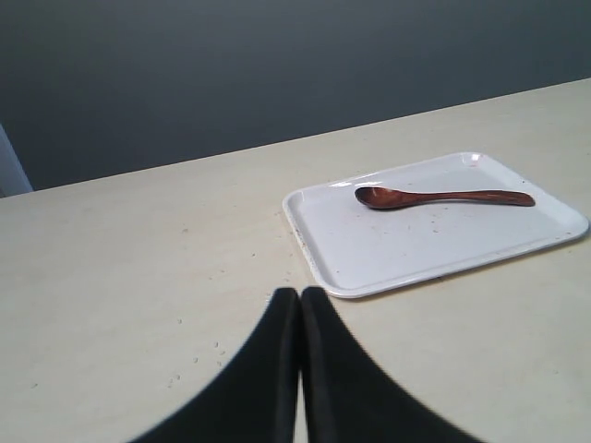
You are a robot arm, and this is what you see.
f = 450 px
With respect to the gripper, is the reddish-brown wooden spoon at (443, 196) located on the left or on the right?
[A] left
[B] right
B
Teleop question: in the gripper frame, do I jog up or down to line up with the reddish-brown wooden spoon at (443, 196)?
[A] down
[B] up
A
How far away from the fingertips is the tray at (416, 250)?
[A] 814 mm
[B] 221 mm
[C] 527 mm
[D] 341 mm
D
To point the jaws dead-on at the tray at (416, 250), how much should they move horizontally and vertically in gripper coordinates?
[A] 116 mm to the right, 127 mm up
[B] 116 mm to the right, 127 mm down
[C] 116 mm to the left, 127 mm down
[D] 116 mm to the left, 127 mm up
B
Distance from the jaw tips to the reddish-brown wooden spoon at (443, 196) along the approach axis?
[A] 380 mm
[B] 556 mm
A
